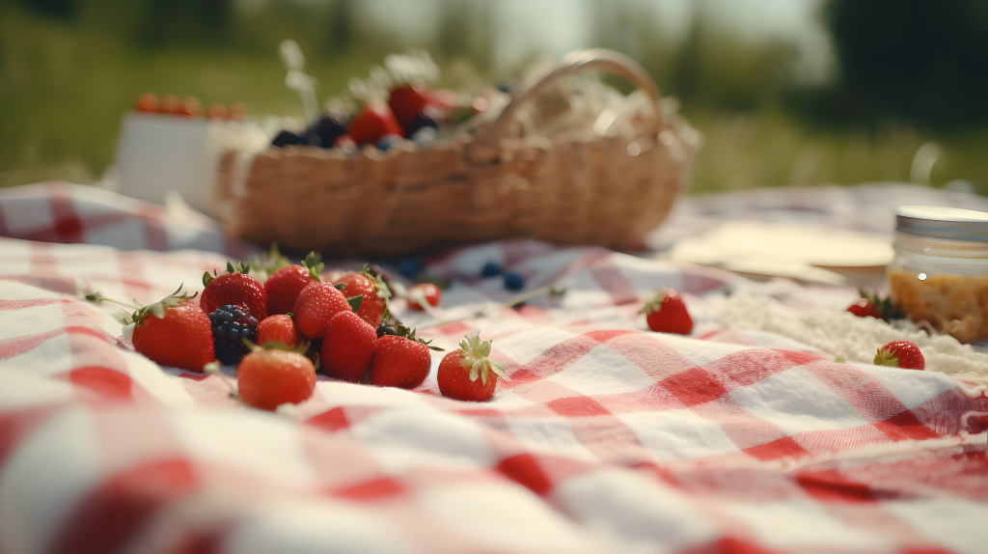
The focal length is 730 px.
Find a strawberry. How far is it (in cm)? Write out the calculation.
Pixel: (172, 333)
Endpoints: (124, 313), (214, 350)
Size in pixels = sqrt((214 - 124)^2 + (350 - 313)^2) = 97 px
True size ≈ 4.1 cm
Distance = focal length * true size / size in pixels = 730 * 4.1 / 97 = 30.9 cm
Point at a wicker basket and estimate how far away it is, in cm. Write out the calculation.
Pixel: (466, 183)
Endpoints: (230, 207), (692, 160)
Size in pixels = sqrt((692 - 230)^2 + (207 - 160)^2) = 464 px
True size ≈ 34.3 cm
Distance = focal length * true size / size in pixels = 730 * 34.3 / 464 = 54.0 cm
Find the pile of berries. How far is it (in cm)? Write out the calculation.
Pixel: (306, 334)
Endpoints: (128, 316), (502, 367)
Size in pixels = sqrt((502 - 128)^2 + (367 - 316)^2) = 377 px
True size ≈ 16.2 cm
Distance = focal length * true size / size in pixels = 730 * 16.2 / 377 = 31.4 cm
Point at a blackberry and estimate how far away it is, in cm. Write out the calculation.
Pixel: (232, 333)
Endpoints: (232, 365), (233, 306)
Size in pixels = sqrt((233 - 232)^2 + (365 - 306)^2) = 59 px
True size ≈ 2.5 cm
Distance = focal length * true size / size in pixels = 730 * 2.5 / 59 = 30.9 cm
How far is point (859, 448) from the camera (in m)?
0.271
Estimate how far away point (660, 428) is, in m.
0.275
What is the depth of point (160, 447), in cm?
20.1
